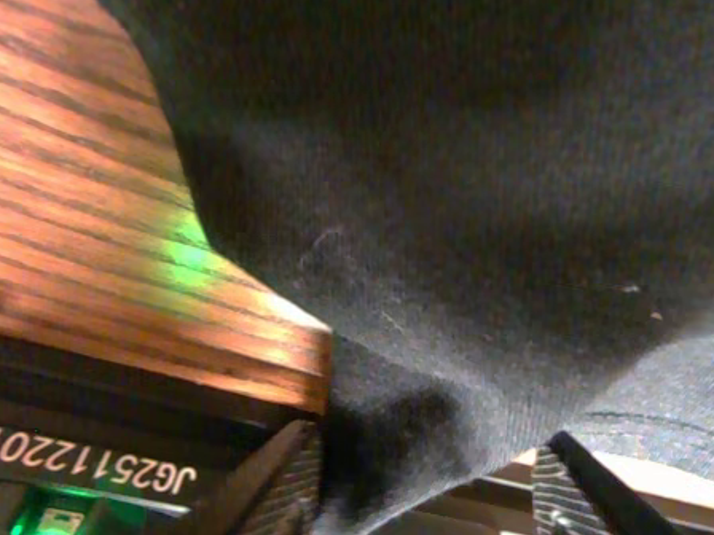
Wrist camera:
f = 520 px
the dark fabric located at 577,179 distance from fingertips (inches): 2
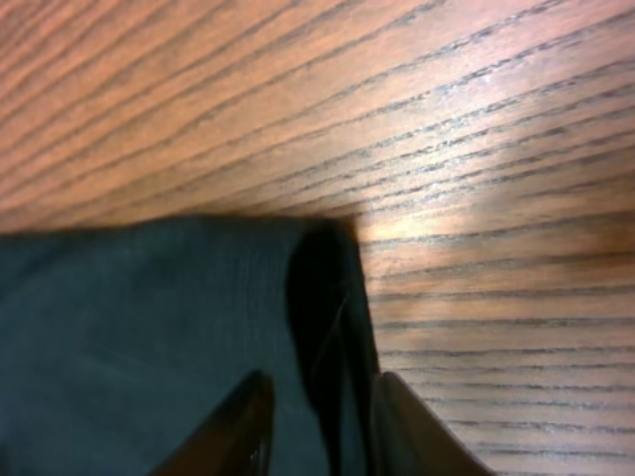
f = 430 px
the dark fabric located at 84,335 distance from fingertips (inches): 6
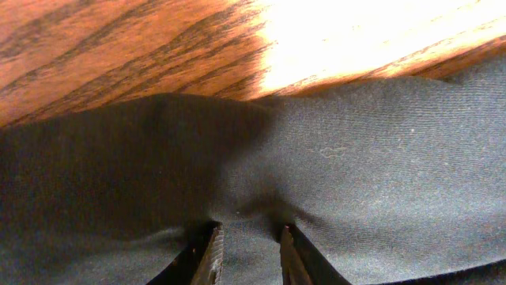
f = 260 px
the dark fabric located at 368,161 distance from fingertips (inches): 2
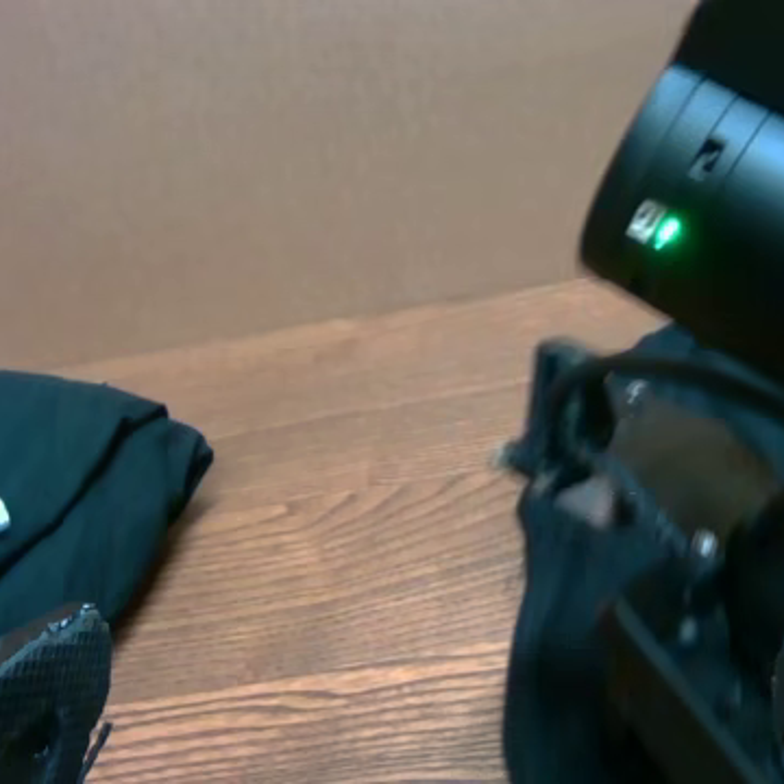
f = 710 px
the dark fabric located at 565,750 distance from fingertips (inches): 7
